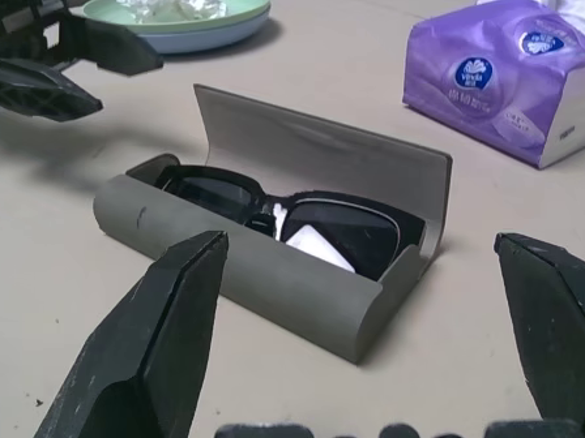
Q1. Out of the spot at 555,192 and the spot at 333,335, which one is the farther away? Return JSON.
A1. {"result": "spot at 555,192"}

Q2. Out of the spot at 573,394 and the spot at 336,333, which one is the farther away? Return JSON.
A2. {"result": "spot at 336,333"}

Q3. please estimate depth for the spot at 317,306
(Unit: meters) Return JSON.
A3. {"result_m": 0.195}

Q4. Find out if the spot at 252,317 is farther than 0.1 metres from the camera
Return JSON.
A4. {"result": true}

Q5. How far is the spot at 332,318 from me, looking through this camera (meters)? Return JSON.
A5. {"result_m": 0.191}

